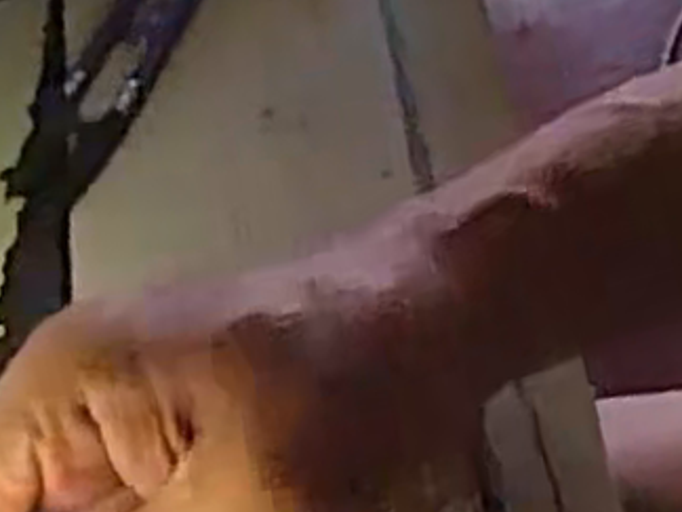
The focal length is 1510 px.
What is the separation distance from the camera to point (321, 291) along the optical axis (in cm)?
29.8

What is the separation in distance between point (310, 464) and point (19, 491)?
53mm

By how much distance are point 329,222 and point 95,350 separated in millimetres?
125

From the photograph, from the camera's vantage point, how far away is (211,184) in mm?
407

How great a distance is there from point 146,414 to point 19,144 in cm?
15.3

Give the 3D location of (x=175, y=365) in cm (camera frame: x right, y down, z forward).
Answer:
(-3.1, 2.0, 28.9)

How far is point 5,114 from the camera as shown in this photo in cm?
42.4

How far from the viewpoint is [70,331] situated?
297 mm

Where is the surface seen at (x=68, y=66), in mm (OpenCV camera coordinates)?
(-77, -54, 430)

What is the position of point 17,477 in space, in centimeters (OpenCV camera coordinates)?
(-5.9, 4.0, 28.6)

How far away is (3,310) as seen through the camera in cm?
39.1

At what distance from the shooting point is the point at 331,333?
29.3 cm

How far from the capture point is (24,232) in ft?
1.326

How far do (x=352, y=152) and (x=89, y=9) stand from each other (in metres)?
0.090

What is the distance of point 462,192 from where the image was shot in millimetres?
330

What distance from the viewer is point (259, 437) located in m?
0.283
